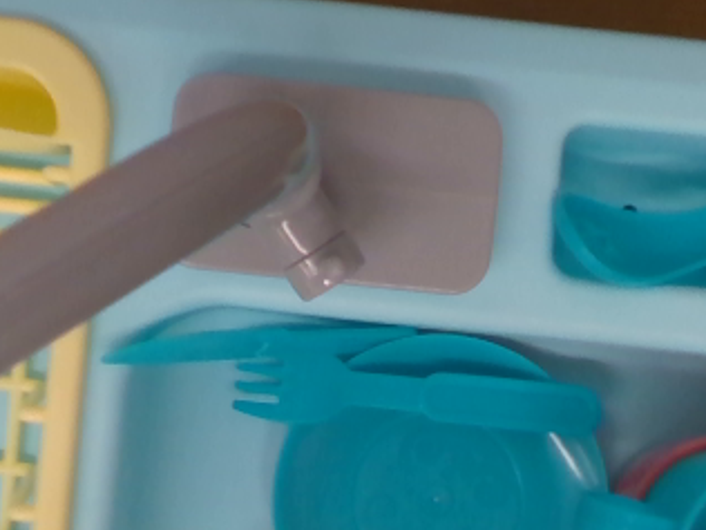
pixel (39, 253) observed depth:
19 centimetres
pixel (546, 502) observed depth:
41 centimetres
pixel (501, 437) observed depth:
41 centimetres
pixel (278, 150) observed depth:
22 centimetres
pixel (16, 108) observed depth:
36 centimetres
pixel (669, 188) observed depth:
40 centimetres
